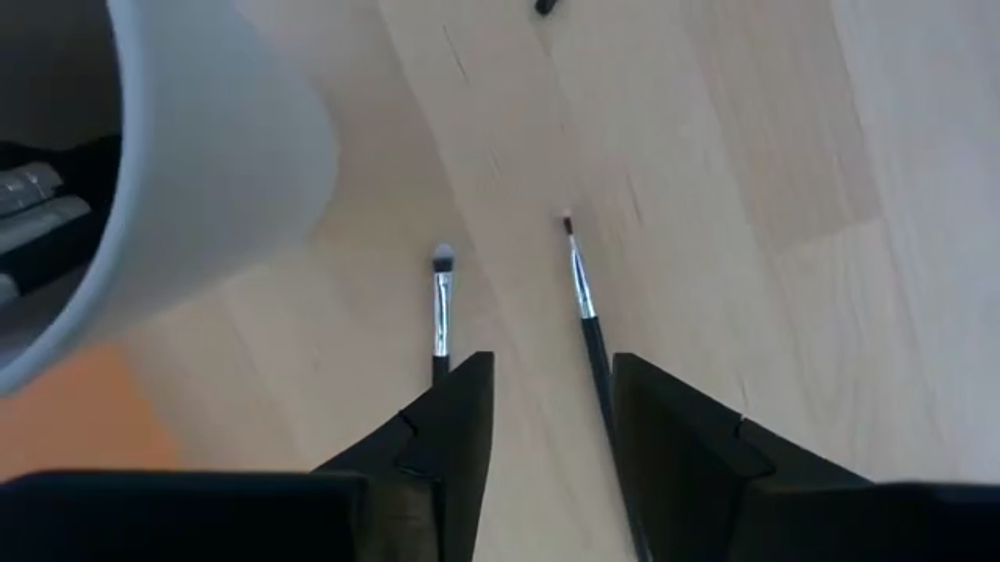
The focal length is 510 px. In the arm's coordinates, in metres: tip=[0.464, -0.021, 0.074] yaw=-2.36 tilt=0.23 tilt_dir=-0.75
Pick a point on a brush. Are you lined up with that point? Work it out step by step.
Brush: pixel (442, 259)
Spot straight below the gripper: (535, 313)
Offset right in the picture ≈ -0.033 m
Offset up in the picture ≈ 0.020 m
Picture right, in the arm's axes = (cos(yaw), sin(yaw)) = (cos(-2.36), sin(-2.36)) = (-0.710, -0.704)
Picture up, in the arm's axes = (-sin(yaw), cos(yaw)) = (0.704, -0.710)
Move = offset right * picture right + offset up * picture up = -0.033 * (-0.710, -0.704) + 0.020 * (0.704, -0.710) = (0.038, 0.009) m
New position = tip + move = (0.464, -0.021) + (0.038, 0.009) = (0.502, -0.012) m
Distance to move = sqrt(0.038^2 + 0.009^2) = 0.039 m
Lined up (within 0.02 m)? 0.039 >= 0.02, so no
